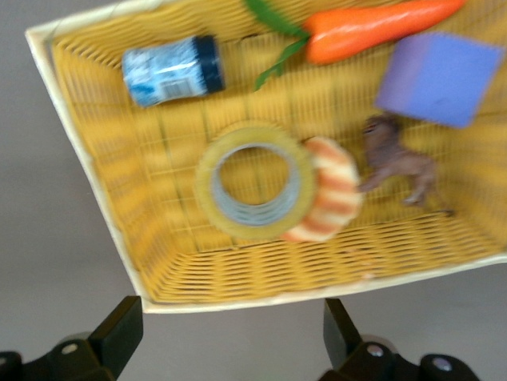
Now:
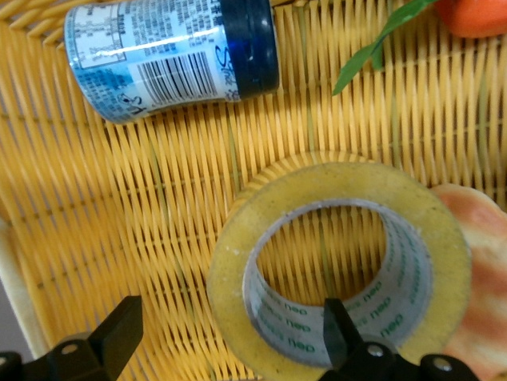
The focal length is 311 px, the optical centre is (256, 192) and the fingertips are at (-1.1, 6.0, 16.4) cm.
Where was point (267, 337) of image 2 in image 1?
[224, 211]
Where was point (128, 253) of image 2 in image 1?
[147, 178]
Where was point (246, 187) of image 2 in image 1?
[211, 140]
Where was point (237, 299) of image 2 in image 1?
[208, 192]
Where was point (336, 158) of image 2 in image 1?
[257, 123]
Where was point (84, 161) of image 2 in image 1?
[123, 126]
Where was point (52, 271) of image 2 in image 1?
[113, 185]
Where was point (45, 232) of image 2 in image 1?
[108, 164]
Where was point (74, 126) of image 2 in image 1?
[117, 107]
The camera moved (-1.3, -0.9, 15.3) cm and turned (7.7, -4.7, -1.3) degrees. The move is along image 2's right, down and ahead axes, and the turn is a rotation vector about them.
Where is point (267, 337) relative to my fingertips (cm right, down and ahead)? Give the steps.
Match in image 1: (224, 211)
Lens distortion: small
Without the rotation = (224, 211) rotated by (-7.7, 4.7, 1.3) degrees = (248, 253)
Parallax in y = 253 − 337 = -84 px
Pixels from centre = 253 − 192 = 61 px
Depth = (focal length × move down − pixels from centre × move ahead) ÷ parallax = (311 × (-0.9) − 61 × 15.3) ÷ (-84) = (-279.9 − 933.3) ÷ (-84) = -1213.2 ÷ (-84) = 14.4 cm
Right of the camera = (x − centre x) × depth ÷ focal length = (267 − 256) × 14.4 ÷ 311 = 0.5 cm
Down from the camera = (y − centre y) × depth ÷ focal length = (337 − 192) × 14.4 ÷ 311 = 6.7 cm
From the fingertips = (right, down, depth) − fingertips = (0.5, 6.7, 14.4) − (-1.1, 6.0, 16.4) = (1.6, 0.7, -2.0) cm
Between the fingers? yes
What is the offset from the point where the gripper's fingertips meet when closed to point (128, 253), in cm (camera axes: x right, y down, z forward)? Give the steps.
Match in image 1: (147, 178)
Lens distortion: small
Without the rotation = (147, 178) rotated by (-7.7, 4.7, 1.3) degrees = (175, 218)
Parallax in x = 175 − 128 = 47 px
Pixels from centre = 175 − 256 = -81 px
Depth = (focal length × move right − pixels from centre × move ahead) ÷ parallax = (311 × (-1.3) − (-81) × 15.3) ÷ 47 = (-404.3 − (-1239.3)) ÷ 47 = 835 ÷ 47 = 17.8 cm
Right of the camera = (x − centre x) × depth ÷ focal length = (128 − 256) × 17.8 ÷ 311 = -7.3 cm
Down from the camera = (y − centre y) × depth ÷ focal length = (253 − 192) × 17.8 ÷ 311 = 3.5 cm
From the fingertips = (right, down, depth) − fingertips = (-7.3, 3.5, 17.8) − (-1.1, 6.0, 16.4) = (-6.2, -2.5, 1.4) cm
Between the fingers? no
